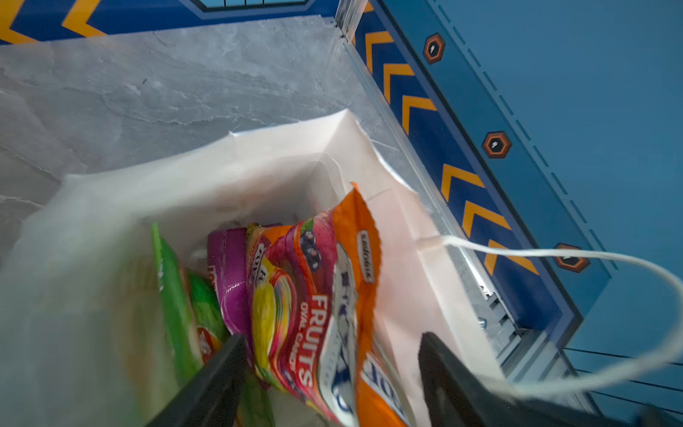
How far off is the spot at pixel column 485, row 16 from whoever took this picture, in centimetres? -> about 36.9 cm
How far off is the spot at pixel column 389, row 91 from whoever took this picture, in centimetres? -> about 56.8 cm
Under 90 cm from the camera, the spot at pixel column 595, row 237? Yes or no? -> yes
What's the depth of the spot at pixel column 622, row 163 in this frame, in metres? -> about 0.314 m
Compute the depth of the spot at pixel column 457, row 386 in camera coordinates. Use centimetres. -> about 7.3 cm
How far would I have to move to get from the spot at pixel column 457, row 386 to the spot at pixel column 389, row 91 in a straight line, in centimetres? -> about 58.9 cm
